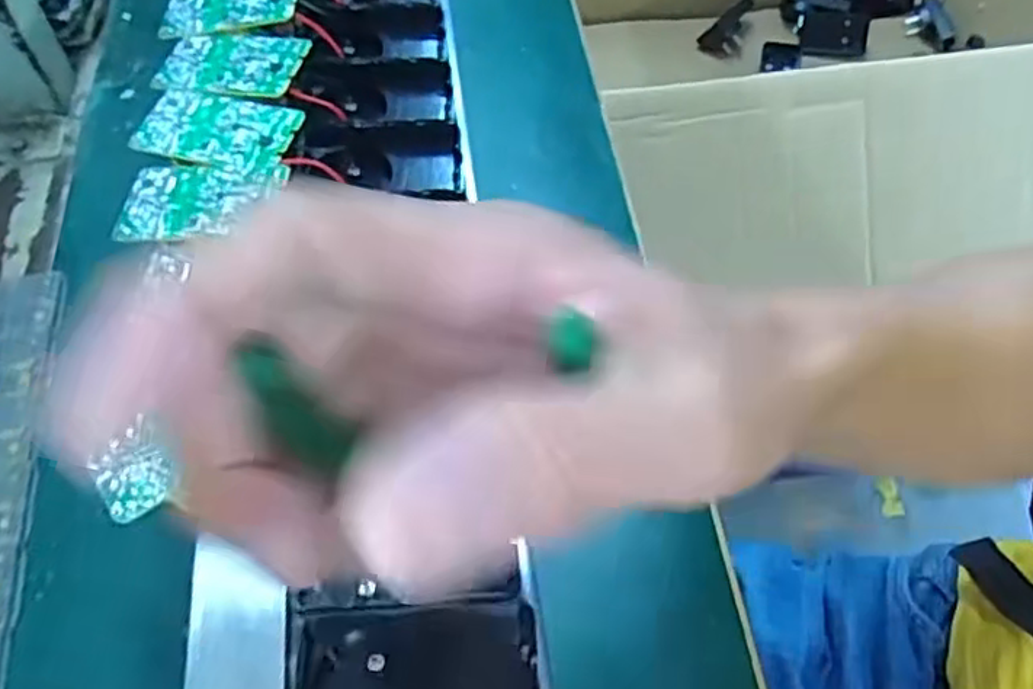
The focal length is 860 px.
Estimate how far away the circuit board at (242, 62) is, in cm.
38.1
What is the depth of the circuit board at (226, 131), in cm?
35.9
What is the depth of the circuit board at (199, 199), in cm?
33.8
